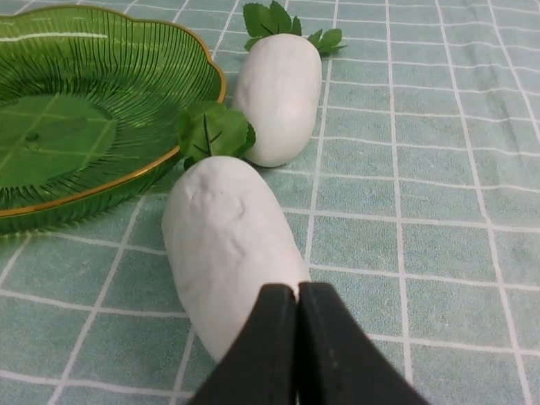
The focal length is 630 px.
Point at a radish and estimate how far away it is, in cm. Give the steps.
Location: (280, 75)
Opposite edges: (239, 80), (320, 90)
Size in the image = √((320 - 239)² + (90 - 80)²) = 82 px
Physical size ≈ 5.3 cm
Distance = focal length × physical size / size in the image = 630 × 5.3 / 82 = 40.7 cm
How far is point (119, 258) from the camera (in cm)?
32.0
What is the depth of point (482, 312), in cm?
29.4
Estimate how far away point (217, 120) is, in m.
0.350
